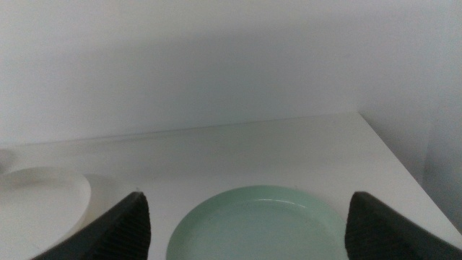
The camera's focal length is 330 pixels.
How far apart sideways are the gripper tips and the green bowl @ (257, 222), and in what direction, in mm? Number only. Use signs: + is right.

25

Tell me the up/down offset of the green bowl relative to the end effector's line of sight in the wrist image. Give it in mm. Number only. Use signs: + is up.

-159

